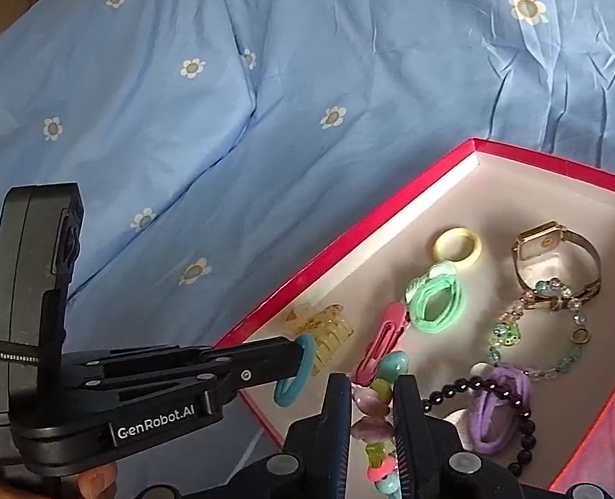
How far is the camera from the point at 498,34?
0.407 metres

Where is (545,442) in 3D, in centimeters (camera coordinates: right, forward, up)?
(11.2, 15.4, -9.2)

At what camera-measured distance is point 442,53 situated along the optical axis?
0.468 meters

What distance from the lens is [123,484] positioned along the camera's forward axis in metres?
0.267

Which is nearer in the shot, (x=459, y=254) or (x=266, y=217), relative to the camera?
(x=459, y=254)

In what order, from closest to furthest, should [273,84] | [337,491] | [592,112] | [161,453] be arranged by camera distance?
[337,491], [161,453], [592,112], [273,84]

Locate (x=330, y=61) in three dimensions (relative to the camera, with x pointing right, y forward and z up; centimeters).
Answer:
(3.0, 61.4, 30.8)

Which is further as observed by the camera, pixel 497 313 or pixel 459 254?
pixel 459 254

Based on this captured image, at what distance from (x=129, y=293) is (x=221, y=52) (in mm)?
515

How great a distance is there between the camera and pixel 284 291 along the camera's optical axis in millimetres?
287

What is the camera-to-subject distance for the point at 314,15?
0.607 metres

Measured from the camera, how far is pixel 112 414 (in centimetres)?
12.0

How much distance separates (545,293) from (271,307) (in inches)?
7.14

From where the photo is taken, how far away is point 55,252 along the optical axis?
0.122m

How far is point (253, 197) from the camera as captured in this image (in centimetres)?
53.8

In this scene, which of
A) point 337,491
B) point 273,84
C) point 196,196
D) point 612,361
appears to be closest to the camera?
point 337,491

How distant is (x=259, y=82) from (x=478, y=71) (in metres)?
0.450

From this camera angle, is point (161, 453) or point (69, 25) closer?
point (161, 453)

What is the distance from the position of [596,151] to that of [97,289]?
66.2 centimetres

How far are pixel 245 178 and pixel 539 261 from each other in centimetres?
46.2

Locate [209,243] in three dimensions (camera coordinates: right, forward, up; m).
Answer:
(-0.123, 0.503, 0.008)

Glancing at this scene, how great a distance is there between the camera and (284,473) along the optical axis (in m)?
0.070

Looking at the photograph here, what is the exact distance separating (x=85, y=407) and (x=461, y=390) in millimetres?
172
